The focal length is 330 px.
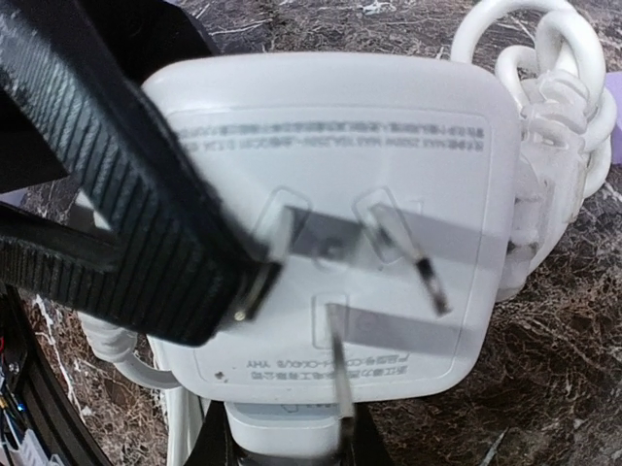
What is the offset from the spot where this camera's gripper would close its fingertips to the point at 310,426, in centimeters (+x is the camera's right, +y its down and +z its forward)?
(0.1, -1.5, -3.6)

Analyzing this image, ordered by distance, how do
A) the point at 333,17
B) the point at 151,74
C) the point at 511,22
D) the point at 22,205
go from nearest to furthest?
the point at 151,74
the point at 511,22
the point at 333,17
the point at 22,205

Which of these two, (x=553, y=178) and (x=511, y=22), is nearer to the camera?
(x=553, y=178)

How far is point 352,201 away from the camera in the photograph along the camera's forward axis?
0.041 meters

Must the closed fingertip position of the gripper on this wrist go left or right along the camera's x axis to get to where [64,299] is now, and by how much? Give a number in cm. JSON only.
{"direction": "left", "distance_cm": 3.5}

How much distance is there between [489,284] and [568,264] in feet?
0.495

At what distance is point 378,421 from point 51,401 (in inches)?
11.40

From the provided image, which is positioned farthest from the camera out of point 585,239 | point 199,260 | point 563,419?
point 585,239

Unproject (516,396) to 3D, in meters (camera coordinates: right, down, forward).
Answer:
(0.106, 0.080, 0.128)

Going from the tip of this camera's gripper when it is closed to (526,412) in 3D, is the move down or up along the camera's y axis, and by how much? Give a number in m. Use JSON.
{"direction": "down", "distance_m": 0.036}

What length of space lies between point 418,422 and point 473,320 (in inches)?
5.01

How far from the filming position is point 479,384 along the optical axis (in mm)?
137

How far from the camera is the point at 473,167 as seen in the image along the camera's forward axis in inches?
1.53

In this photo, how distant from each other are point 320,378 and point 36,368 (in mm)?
353

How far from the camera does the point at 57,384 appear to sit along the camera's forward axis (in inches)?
8.91

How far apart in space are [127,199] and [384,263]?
3.3cm

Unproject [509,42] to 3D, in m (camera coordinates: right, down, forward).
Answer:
(0.170, -0.157, 0.204)

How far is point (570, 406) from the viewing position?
0.375 ft

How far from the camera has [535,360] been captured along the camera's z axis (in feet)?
0.429

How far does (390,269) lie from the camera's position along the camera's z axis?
4.4cm

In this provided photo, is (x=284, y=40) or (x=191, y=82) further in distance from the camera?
(x=284, y=40)

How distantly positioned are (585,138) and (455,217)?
4.5 cm

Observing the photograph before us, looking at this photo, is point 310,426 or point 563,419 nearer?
point 310,426

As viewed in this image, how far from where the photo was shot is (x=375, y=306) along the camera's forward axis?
0.046 meters

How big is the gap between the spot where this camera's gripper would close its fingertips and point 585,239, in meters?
0.173

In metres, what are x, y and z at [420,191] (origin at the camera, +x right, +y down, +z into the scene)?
(0.015, -0.005, 0.040)

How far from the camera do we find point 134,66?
9.1 centimetres
